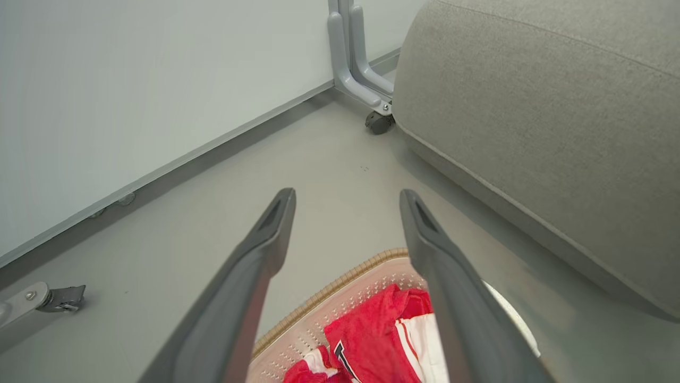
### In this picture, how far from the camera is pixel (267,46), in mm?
543 mm

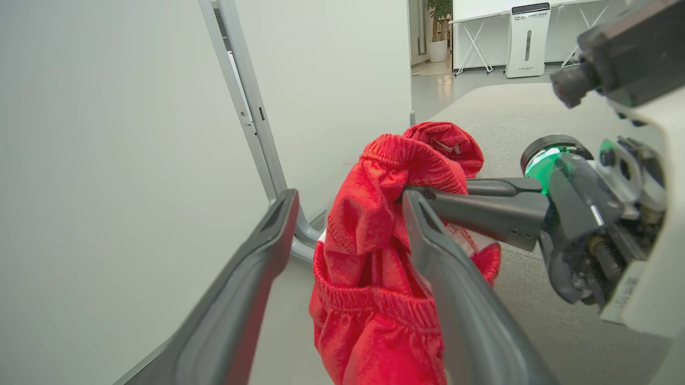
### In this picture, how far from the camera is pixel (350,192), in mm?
135 mm

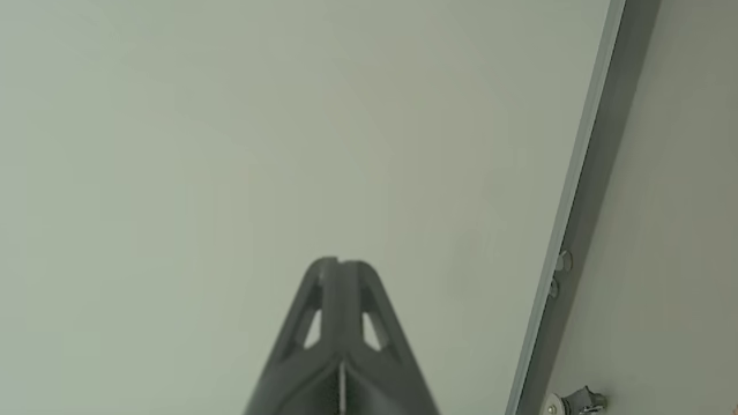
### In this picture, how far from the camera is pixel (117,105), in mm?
692 mm

